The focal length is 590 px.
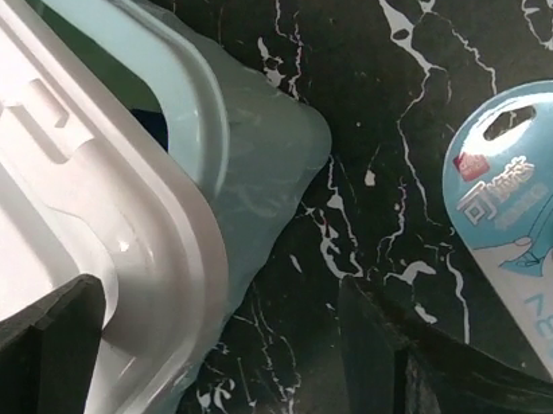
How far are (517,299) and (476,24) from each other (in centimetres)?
11.6

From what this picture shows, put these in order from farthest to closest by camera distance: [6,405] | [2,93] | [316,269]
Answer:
[316,269] > [2,93] > [6,405]

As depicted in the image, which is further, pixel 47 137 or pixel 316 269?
pixel 316 269

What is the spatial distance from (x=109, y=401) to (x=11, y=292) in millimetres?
47

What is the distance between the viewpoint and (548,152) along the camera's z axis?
0.238 m

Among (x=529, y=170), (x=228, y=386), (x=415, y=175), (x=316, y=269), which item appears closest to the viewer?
(x=529, y=170)

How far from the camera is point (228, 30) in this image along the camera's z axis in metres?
0.306

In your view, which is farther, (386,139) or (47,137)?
(386,139)

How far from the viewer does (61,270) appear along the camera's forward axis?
0.514ft

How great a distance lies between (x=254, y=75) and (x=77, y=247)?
160 millimetres

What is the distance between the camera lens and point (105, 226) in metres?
0.144

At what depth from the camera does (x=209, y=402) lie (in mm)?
341

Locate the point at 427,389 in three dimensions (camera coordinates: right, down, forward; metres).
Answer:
(0.020, 0.025, 0.079)

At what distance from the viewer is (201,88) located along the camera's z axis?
0.527 ft

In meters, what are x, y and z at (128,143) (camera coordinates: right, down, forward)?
(-0.037, -0.016, 0.145)

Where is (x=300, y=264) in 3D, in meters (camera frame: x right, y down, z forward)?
(0.012, 0.029, 0.301)

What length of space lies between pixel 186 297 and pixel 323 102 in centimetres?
16.8

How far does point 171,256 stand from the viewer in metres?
0.139

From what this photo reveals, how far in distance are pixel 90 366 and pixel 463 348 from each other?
85 millimetres

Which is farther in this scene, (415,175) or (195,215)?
(415,175)

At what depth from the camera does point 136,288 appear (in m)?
0.141

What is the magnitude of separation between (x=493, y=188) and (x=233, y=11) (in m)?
0.157

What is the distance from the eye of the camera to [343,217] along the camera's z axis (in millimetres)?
286
